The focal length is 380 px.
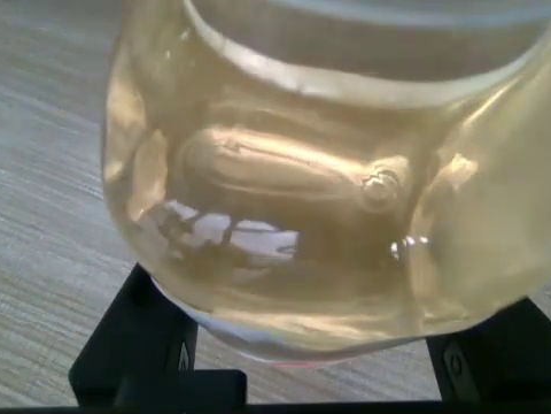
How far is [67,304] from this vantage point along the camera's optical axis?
17.8cm

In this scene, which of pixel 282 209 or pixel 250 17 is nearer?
pixel 282 209

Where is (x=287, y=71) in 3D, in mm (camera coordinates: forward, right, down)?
(202, 6, -73)

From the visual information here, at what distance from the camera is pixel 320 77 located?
0.201m

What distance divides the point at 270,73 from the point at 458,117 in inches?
3.99

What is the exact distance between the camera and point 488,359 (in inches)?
2.79

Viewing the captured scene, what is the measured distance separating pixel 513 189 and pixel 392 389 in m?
0.110

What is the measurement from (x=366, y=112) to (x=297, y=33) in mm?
62

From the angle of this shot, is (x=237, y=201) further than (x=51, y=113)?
No

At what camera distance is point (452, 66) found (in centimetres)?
20.6

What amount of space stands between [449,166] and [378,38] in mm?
85

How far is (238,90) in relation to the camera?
0.198m

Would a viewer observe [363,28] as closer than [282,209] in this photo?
No

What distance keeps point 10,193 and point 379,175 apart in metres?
0.195

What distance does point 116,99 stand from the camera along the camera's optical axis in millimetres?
206

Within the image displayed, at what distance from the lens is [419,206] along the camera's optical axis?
0.172 meters

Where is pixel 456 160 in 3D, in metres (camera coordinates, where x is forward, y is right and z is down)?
(0.183, 0.088, -0.023)

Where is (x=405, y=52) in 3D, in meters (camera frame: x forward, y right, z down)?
(0.208, 0.072, -0.086)

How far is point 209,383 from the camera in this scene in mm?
62

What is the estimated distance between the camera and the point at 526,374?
6.6 cm

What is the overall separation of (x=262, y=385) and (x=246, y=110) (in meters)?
0.132
